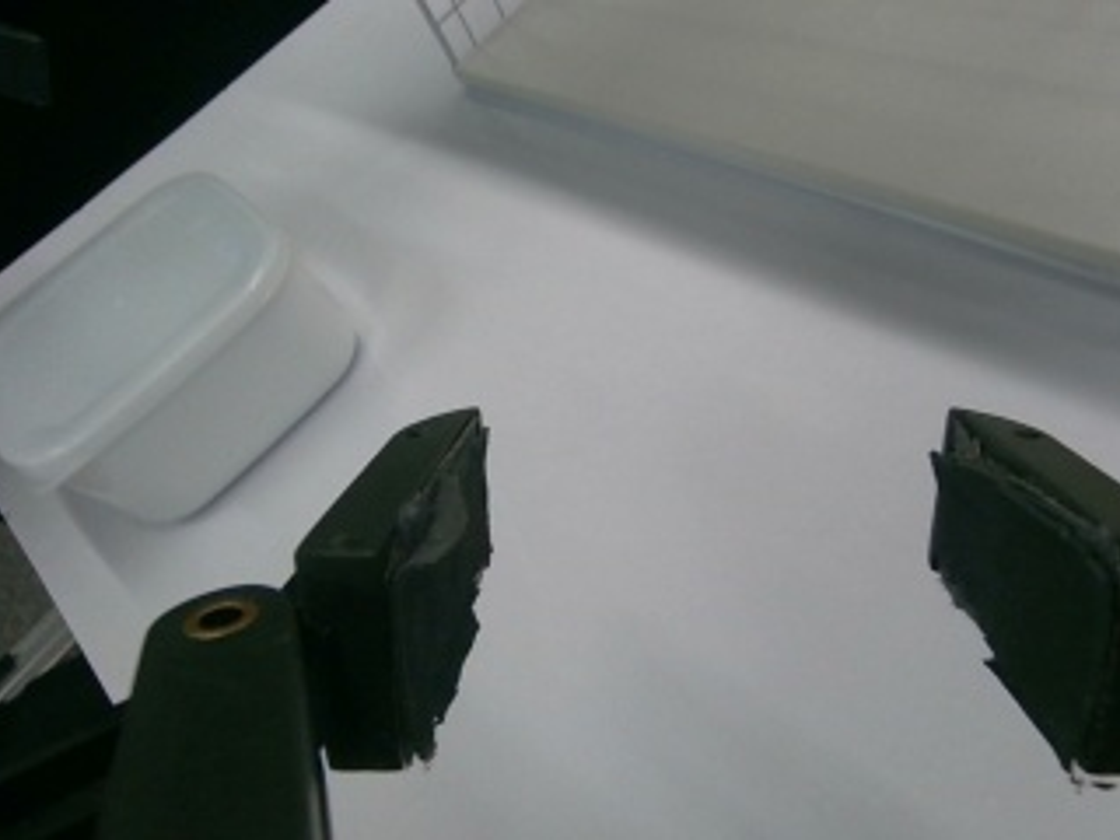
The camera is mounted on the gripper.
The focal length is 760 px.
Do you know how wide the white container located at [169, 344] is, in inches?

approx. 4.6 in

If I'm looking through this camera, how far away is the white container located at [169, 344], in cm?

approx. 26.6 cm

